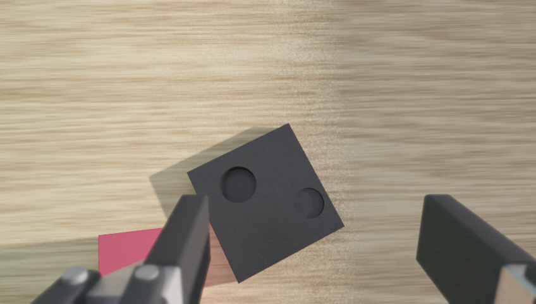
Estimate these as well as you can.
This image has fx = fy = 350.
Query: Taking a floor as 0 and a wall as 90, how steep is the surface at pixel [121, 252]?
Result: 0 degrees
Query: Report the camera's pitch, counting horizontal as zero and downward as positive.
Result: 77 degrees
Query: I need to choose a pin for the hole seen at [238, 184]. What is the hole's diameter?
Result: 1.3 inches
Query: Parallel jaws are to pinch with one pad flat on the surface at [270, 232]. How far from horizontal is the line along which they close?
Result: 90 degrees
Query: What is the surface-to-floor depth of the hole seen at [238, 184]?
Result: 0.6 inches
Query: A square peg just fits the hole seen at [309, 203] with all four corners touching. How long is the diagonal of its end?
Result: 1.1 inches
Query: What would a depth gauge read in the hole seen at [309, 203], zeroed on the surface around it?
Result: 0.2 inches
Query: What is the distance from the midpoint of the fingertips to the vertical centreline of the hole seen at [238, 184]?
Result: 2.2 inches
